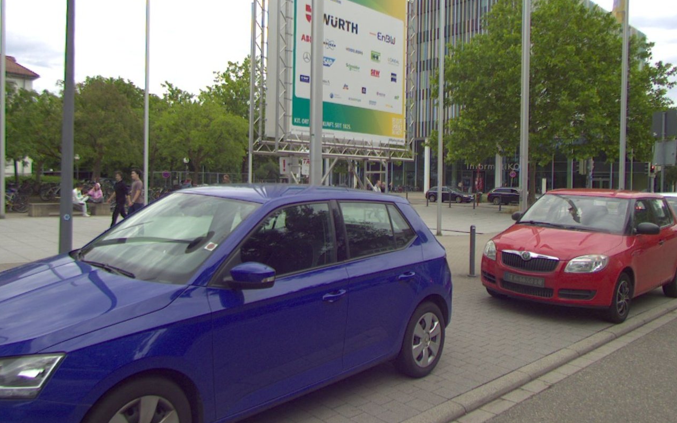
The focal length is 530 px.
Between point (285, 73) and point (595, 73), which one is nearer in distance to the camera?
point (285, 73)

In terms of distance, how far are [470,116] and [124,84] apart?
5298 centimetres

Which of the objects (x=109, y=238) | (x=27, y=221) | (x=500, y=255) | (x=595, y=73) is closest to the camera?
(x=109, y=238)

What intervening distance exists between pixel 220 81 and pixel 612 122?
30.5m

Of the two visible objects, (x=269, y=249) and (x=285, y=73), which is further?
(x=285, y=73)

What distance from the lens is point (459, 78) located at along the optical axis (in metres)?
29.2

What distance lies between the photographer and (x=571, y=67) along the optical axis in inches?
989

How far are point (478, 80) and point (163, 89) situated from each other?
136 ft

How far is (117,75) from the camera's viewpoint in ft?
215

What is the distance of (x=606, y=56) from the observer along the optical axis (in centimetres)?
2705

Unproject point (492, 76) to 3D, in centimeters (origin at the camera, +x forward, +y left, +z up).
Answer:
(2668, -762, 650)

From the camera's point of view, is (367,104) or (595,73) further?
(595,73)

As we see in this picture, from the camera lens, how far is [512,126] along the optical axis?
29.3 m

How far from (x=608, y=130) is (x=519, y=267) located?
21.5 metres

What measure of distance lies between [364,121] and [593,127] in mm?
18075

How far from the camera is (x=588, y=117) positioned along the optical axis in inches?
939

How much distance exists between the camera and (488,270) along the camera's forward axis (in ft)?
22.7

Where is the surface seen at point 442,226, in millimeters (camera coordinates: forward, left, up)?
(21334, -4083, -572)

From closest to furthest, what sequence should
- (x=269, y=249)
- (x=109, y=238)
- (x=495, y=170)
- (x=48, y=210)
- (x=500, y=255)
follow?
(x=109, y=238) < (x=269, y=249) < (x=500, y=255) < (x=48, y=210) < (x=495, y=170)

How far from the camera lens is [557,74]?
87.9ft

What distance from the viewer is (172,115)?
27829 mm

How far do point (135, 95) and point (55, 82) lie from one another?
4364 cm

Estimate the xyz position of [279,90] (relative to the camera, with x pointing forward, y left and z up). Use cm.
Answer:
(866, 99, 195)
